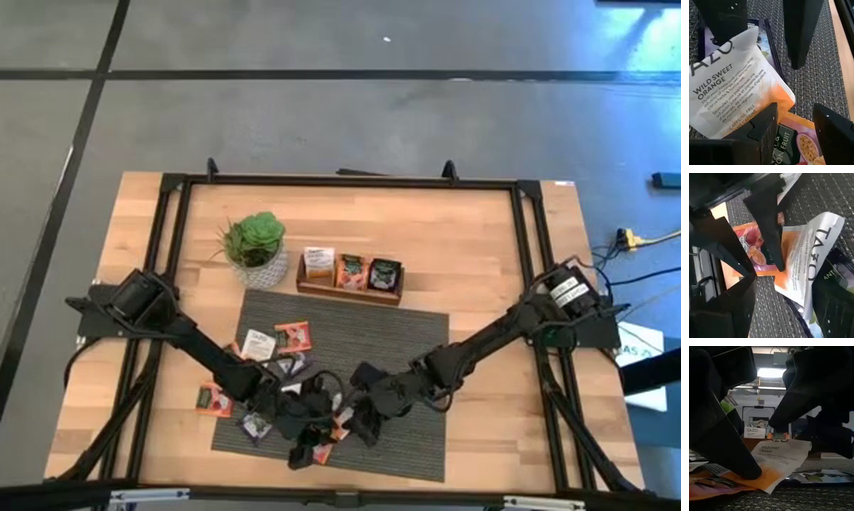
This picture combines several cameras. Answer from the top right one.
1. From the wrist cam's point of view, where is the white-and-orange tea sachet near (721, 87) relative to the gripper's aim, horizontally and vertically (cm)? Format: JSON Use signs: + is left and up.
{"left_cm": 3.9, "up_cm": 2.7}
